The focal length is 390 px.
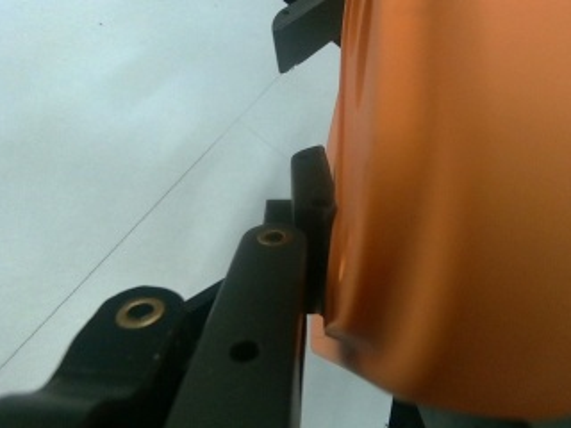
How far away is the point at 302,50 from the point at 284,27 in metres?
0.018

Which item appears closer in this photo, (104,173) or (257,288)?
(257,288)

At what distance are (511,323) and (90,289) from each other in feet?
0.663

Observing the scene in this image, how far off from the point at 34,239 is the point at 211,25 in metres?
0.268

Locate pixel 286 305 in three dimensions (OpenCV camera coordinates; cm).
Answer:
(0.0, 1.5, 6.4)

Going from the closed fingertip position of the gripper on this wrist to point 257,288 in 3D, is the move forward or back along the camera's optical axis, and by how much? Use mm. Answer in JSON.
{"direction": "back", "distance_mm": 39}

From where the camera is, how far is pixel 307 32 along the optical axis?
0.569ft

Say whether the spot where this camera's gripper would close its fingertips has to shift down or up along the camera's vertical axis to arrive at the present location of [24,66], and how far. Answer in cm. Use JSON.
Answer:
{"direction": "up", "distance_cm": 8.8}

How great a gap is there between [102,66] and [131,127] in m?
0.056

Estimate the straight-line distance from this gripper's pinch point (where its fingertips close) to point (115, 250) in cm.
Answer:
15.5

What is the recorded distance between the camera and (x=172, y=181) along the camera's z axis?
0.858 feet

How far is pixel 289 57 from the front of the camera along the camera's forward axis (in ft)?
0.588

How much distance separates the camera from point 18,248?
19.6 cm

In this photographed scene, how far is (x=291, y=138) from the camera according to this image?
0.351 m

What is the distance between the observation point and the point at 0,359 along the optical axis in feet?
0.559

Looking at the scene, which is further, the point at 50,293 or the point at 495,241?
the point at 50,293

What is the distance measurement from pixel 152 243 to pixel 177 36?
206mm

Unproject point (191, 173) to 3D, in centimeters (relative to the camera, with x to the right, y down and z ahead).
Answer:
(-6.4, -2.8, 27.3)

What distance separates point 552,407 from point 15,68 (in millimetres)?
305

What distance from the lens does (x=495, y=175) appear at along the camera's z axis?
4.5cm

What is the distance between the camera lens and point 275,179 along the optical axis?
1.026ft

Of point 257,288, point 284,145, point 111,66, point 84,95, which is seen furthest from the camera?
point 284,145

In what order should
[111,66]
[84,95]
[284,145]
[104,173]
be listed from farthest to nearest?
[284,145] > [111,66] > [84,95] > [104,173]

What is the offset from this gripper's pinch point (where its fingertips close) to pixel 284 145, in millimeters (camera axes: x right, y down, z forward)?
(-11, -55, 233)

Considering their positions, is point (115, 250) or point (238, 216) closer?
point (115, 250)

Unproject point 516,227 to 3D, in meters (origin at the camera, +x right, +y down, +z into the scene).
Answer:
(0.028, 0.002, 0.045)

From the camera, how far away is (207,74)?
0.337 meters
